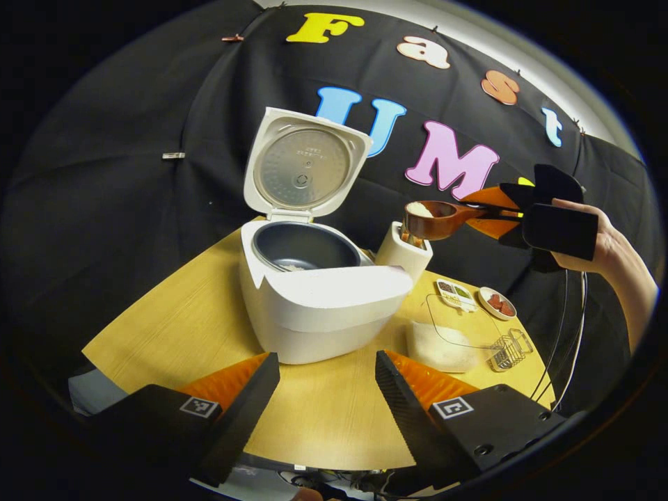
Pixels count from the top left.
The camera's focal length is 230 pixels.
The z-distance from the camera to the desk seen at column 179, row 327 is 297mm.
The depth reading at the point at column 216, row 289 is 420mm.
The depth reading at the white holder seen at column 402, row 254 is 555mm.
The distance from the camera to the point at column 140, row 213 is 571mm.
